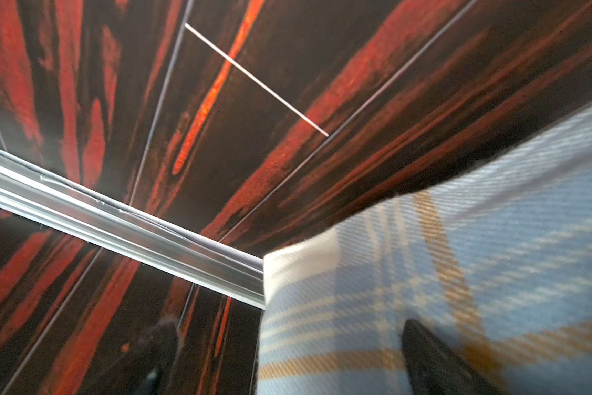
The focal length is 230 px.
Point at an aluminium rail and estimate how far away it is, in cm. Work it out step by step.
Location: (89, 220)
Edge pixels: (94, 243), (112, 199)
Size in the image = sqrt((112 - 94)**2 + (243 - 199)**2) = 48 px
Real size ~ 5.0 cm
Depth = focal length * real size / size in the image = 230 * 5.0 / 48 = 24.0 cm
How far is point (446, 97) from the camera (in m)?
0.143
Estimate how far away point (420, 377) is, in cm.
7.8
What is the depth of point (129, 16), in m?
0.125
